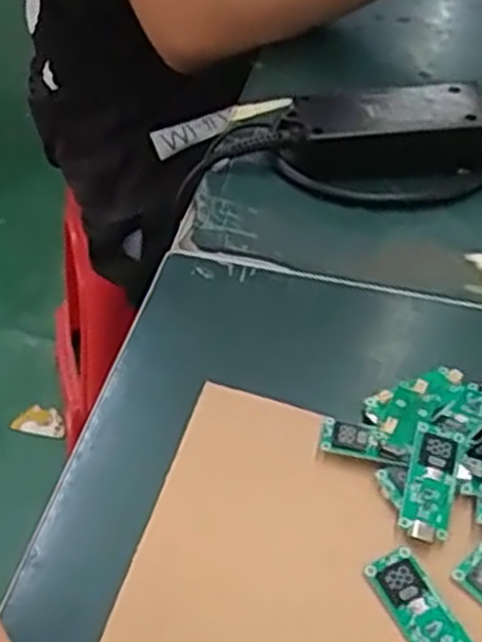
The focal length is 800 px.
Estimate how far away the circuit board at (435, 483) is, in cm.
32.5
